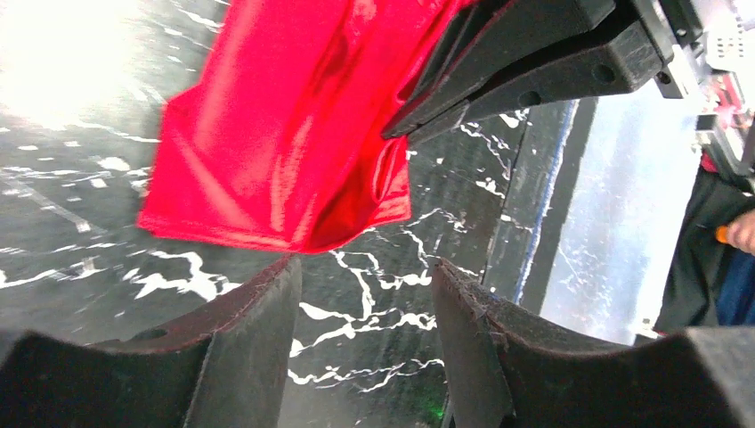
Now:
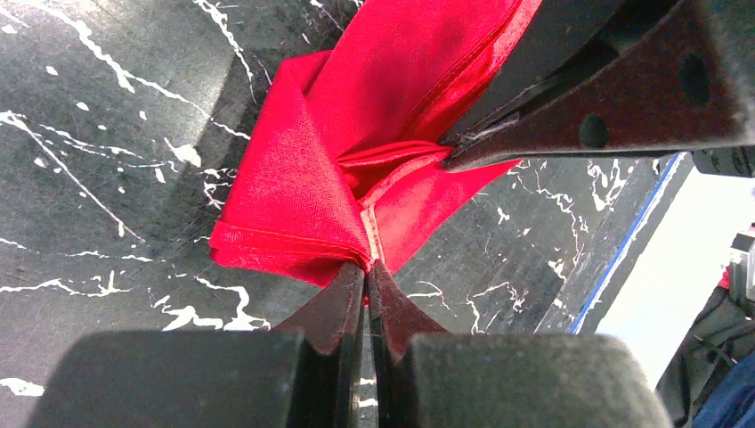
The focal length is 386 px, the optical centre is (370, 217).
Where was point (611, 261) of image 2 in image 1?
[550, 170]
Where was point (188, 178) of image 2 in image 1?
[120, 180]
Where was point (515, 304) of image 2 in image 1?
[457, 226]
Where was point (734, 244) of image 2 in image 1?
[698, 127]
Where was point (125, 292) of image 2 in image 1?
[103, 271]
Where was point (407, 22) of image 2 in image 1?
[247, 25]
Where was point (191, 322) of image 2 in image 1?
[160, 285]
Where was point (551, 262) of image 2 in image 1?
[480, 182]
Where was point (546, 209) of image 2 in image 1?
[453, 138]
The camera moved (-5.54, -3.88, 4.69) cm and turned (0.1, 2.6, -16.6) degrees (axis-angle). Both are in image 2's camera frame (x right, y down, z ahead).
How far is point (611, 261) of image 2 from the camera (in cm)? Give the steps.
In image 1: (550, 170)
Lens distortion: small
With the camera's turn undone = (550, 170) rotated by (-0.1, -2.6, 16.6) degrees = (535, 221)
Parallax in x = 535 - 611 = -76 px
Pixels from centre = 535 - 370 = 165 px
Depth = (focal length * move right - pixels from centre * move ahead) / parallax = (386 * (-5.54) - 165 * 4.69) / (-76) = (-2138.44 - 773.85) / (-76) = -2912.29 / (-76) = 38.3 cm
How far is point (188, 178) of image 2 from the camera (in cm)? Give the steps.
In image 1: (120, 180)
Lens distortion: small
With the camera's turn undone = (120, 180) rotated by (-0.1, -2.6, 16.6) degrees = (117, 105)
Parallax in y = 105 - 178 = -73 px
Pixels from centre = 105 - 217 = -112 px
Depth = (focal length * move down - pixels from centre * move ahead) / parallax = (386 * (-3.88) - (-112) * 4.69) / (-73) = (-1497.68 - (-525.28)) / (-73) = -972.4 / (-73) = 13.3 cm
